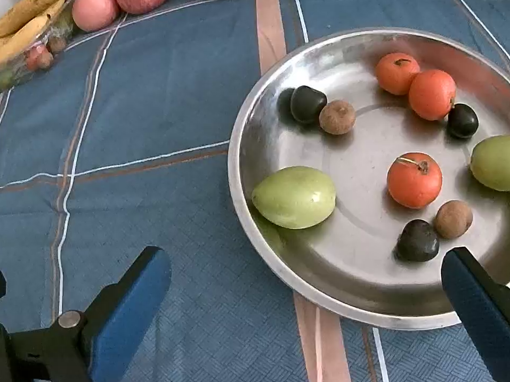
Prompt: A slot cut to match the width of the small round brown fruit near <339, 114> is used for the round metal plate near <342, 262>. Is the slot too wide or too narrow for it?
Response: Too narrow.

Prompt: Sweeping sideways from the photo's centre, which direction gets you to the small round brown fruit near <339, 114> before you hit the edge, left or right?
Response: Right.

